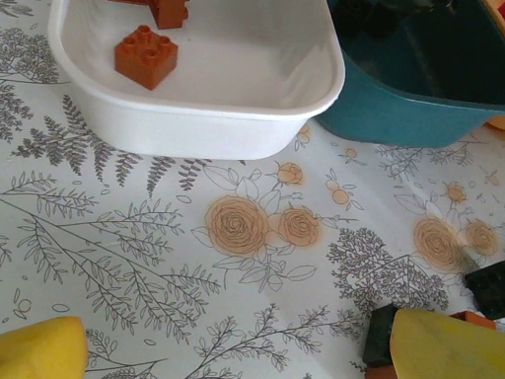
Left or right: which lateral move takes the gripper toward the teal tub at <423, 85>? Right
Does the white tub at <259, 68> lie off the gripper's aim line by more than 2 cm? Yes
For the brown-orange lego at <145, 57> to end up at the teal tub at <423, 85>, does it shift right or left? Right
